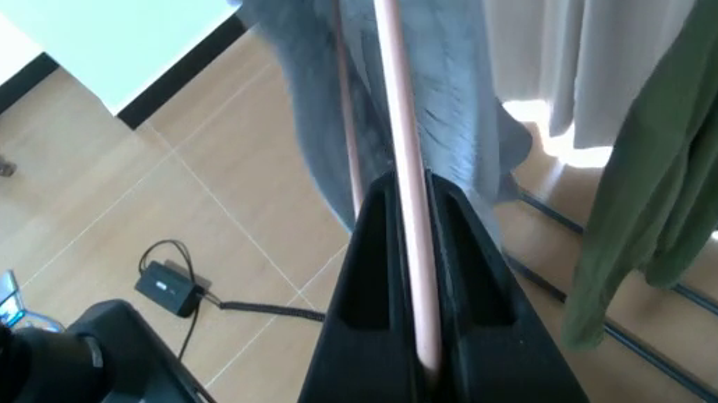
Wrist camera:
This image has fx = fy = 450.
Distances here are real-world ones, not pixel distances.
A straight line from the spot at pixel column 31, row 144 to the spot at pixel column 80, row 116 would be 27.1 centimetres long.
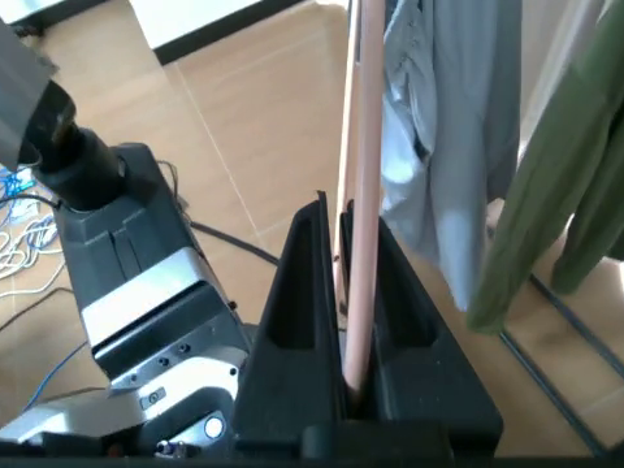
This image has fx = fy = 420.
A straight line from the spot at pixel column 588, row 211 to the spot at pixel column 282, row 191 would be 100.8 centimetres long.
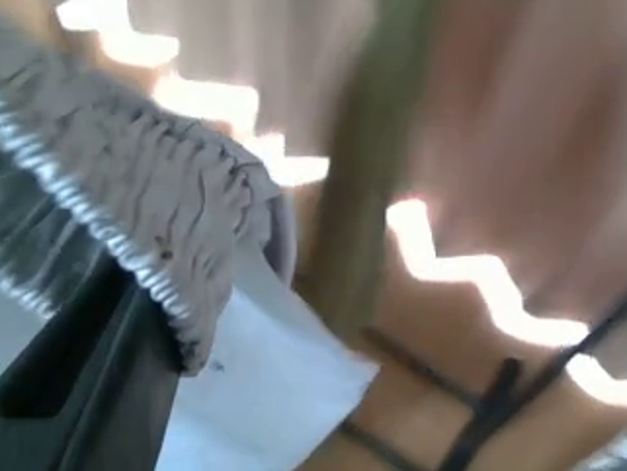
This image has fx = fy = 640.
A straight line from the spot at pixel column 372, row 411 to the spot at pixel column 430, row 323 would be 17.4 centimetres long.
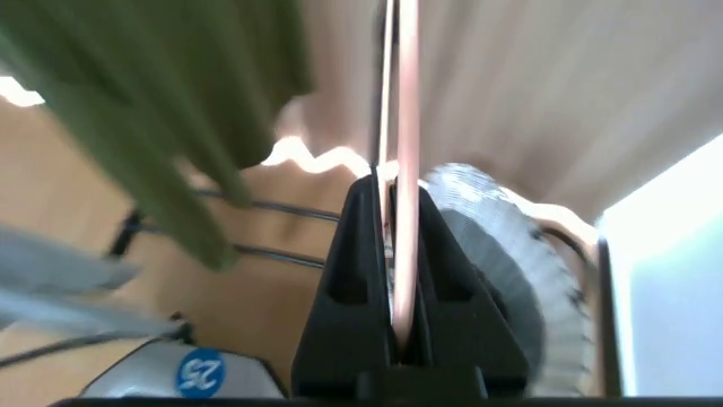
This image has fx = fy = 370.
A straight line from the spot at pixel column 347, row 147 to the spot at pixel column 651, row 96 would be 70.3 centimetres long.
